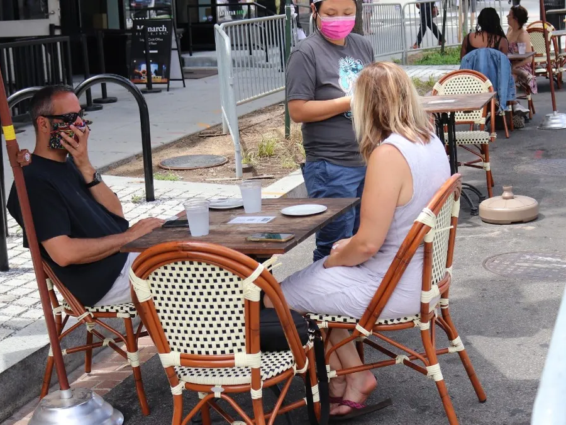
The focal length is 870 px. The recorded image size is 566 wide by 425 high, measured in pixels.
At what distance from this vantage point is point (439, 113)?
23.2 feet

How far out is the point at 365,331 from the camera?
3571 mm

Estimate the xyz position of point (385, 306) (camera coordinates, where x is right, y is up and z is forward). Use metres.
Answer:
(0.43, -0.39, 3.58)

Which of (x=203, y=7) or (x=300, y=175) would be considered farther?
(x=203, y=7)

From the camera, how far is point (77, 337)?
15.4 ft

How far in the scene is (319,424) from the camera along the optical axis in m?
3.66

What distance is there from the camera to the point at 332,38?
4.73m

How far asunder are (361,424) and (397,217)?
0.95m

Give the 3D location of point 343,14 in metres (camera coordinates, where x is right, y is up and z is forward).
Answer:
(0.32, 1.06, 4.63)

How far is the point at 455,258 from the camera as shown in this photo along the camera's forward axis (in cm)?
624

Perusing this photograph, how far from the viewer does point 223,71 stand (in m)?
9.24

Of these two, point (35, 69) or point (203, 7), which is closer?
point (35, 69)

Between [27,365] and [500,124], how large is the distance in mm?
8534

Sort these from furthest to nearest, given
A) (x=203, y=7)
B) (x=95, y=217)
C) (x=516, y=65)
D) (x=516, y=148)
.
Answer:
(x=203, y=7) > (x=516, y=65) > (x=516, y=148) > (x=95, y=217)

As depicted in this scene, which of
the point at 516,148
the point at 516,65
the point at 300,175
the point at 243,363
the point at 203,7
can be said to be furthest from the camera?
the point at 203,7

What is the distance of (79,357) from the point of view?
4698mm

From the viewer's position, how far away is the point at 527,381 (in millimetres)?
4146

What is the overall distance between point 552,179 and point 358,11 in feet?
11.2

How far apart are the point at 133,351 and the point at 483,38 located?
24.7ft

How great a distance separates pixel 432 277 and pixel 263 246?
757 mm

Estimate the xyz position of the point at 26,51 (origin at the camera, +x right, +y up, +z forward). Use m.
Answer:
(-3.35, 2.10, 11.41)

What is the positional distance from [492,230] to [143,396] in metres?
3.79

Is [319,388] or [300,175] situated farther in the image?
[300,175]
